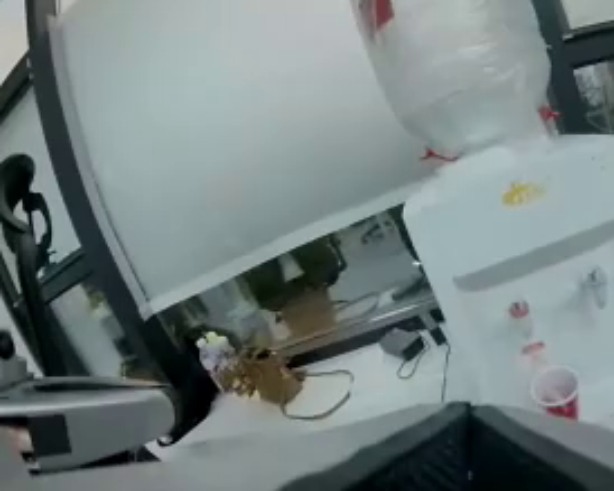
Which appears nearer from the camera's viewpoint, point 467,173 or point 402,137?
point 467,173

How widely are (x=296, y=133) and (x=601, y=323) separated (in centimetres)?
98.4

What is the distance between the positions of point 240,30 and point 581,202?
3.751 ft

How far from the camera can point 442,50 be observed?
0.36 m

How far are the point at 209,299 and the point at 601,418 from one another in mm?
1394

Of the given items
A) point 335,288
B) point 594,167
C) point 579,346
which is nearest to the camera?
point 594,167

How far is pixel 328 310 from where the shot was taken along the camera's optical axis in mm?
1343

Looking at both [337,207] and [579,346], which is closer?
[579,346]

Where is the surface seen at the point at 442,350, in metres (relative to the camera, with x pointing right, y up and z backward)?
(0.351, -0.296, -0.853)

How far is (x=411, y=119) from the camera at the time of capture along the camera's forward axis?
447mm

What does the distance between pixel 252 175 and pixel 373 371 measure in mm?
726

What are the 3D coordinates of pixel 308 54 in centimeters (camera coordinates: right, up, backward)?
(-3.1, 58.2, -101.5)

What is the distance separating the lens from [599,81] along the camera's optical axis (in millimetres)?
756

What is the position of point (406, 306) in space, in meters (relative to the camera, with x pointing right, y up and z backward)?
(0.336, -0.215, -1.147)

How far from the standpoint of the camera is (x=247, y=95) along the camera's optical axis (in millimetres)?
1111

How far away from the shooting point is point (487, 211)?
0.35 m

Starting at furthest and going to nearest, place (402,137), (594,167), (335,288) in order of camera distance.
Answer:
(335,288) → (402,137) → (594,167)

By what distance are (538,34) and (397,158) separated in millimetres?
680

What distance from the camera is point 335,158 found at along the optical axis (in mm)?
1069

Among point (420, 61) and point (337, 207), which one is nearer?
point (420, 61)

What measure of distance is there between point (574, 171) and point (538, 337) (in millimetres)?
251

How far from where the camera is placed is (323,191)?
1.11 meters

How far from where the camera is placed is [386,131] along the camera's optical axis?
997 millimetres
